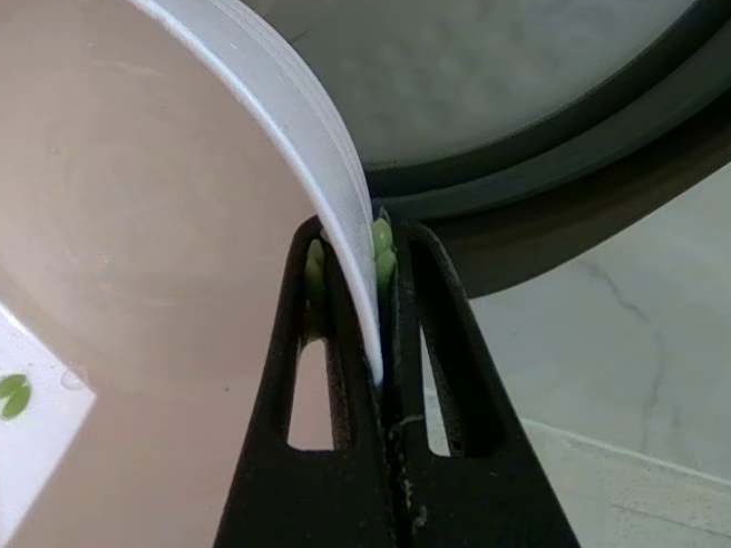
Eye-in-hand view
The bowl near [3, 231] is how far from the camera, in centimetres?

~18.5 cm.

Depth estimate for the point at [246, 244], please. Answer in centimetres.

~18.0 cm.

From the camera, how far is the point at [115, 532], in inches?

~6.9 in.

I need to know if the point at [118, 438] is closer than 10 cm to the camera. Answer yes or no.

No.

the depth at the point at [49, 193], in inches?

~7.2 in.

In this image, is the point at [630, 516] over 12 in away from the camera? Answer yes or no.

Yes.

